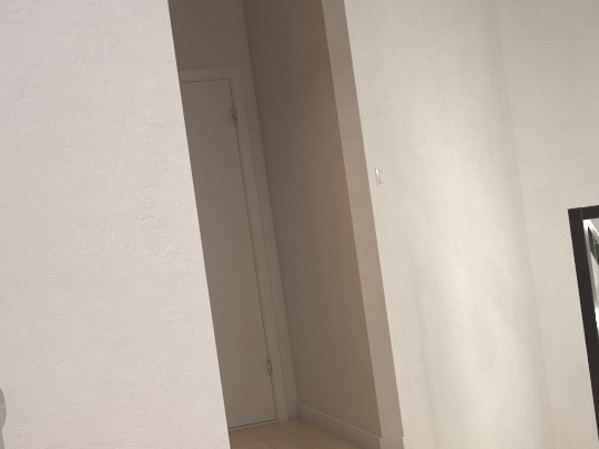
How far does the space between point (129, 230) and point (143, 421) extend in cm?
22

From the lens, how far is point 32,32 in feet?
3.77

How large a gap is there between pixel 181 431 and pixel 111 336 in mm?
139

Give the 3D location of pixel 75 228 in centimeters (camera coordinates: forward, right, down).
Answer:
(115, -26, 1)

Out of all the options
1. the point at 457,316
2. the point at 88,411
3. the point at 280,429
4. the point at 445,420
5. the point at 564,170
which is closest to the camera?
the point at 88,411

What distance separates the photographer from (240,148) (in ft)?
19.4

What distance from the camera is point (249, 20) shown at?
586 cm

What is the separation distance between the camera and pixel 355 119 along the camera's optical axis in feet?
14.5

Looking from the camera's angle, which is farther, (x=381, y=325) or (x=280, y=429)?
(x=280, y=429)

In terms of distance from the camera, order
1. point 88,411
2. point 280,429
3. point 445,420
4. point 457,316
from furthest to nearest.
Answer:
point 280,429, point 457,316, point 445,420, point 88,411

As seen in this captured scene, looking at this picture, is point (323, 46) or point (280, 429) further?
point (280, 429)

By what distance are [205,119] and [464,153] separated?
1.53m

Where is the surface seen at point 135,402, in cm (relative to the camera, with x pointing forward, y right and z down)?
(115, -19, 21)

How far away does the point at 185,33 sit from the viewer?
231 inches

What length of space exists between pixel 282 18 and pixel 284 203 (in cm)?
105

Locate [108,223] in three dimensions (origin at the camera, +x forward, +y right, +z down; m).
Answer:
(1.16, -0.22, 0.00)

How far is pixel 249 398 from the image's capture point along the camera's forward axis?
19.1 feet

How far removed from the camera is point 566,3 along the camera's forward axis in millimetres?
6525

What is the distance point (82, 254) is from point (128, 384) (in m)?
0.16

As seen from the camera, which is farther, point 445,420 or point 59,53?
point 445,420

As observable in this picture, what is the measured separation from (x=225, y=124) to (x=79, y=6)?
15.5ft

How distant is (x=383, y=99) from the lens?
4.65 m

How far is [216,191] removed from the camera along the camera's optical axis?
5844 mm
